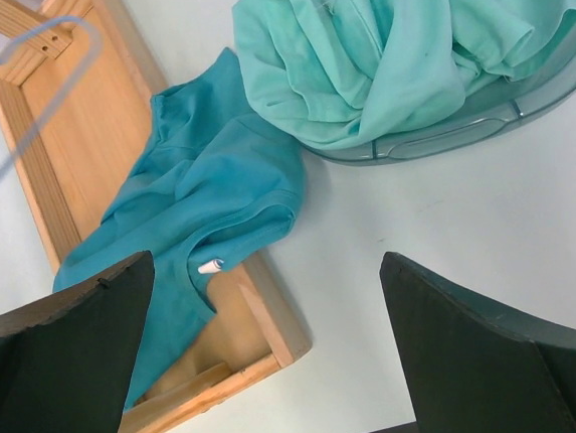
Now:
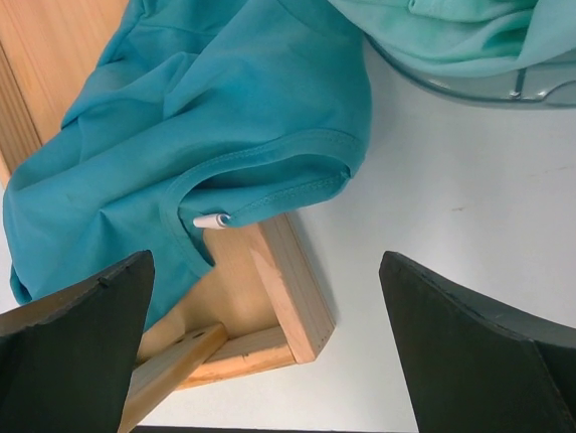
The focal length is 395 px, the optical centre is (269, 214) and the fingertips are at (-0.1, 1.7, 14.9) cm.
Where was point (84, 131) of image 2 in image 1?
[119, 220]
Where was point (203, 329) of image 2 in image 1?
[210, 367]
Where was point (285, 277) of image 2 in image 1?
[266, 302]
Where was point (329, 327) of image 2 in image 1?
[305, 344]
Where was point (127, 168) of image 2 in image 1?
[149, 239]
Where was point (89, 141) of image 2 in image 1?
[122, 226]
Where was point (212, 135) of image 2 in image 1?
[208, 208]
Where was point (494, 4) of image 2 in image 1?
[354, 111]
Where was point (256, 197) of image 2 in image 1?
[239, 243]
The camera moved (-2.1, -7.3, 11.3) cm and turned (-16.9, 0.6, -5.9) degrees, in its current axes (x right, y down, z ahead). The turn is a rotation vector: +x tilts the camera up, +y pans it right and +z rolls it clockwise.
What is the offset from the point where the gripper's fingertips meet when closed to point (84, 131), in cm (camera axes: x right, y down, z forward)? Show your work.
In image 1: (119, 220)
Lens distortion: small
Without the rotation = (119, 220) rotated by (16.9, -0.6, 5.9) degrees = (114, 84)
Shift in y = 84 - 131 = -47 px
Pixels from centre = 84 - 214 = -130 px
Depth = (focal length · move down - pixels from centre · move ahead) / shift = (395 · (-7.3) - (-130) · 11.3) / (-47) = (-2883.5 - (-1469)) / (-47) = -1414.5 / (-47) = 30.1 cm
Right of the camera ≈ -14.2 cm
Down from the camera ≈ -6.4 cm
From the fingertips = (right, down, depth) - fingertips = (-14.2, -6.4, 30.1) - (-0.1, 1.7, 14.9) = (-14.1, -8.1, 15.2) cm
Between the fingers? no
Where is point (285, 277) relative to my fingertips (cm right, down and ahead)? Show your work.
In image 1: (266, 302)
Lens distortion: small
Without the rotation = (266, 302) rotated by (16.9, -0.6, 5.9) degrees = (259, 183)
Shift in y = 183 - 277 = -94 px
Pixels from centre = 183 - 214 = -31 px
Depth = (focal length · move down - pixels from centre · move ahead) / shift = (395 · (-7.3) - (-31) · 11.3) / (-94) = (-2883.5 - (-350.3)) / (-94) = -2533.2 / (-94) = 26.9 cm
Right of the camera = (x - centre x) · depth / focal length = (285 - 269) · 26.9 / 395 = 1.1 cm
Down from the camera = (y - centre y) · depth / focal length = (277 - 214) · 26.9 / 395 = 4.3 cm
From the fingertips = (right, down, depth) - fingertips = (1.1, 4.3, 26.9) - (-0.1, 1.7, 14.9) = (1.2, 2.6, 12.0) cm
Between the fingers? no
